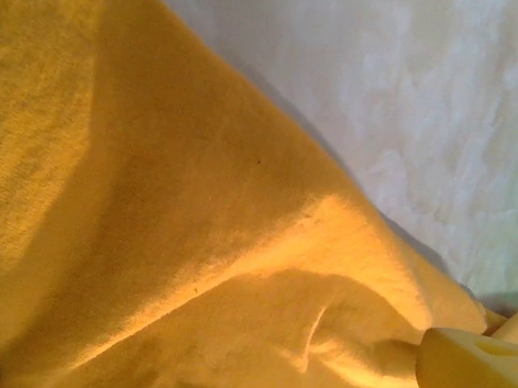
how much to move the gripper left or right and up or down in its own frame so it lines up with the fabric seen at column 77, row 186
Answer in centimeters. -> 3cm left / 3cm up
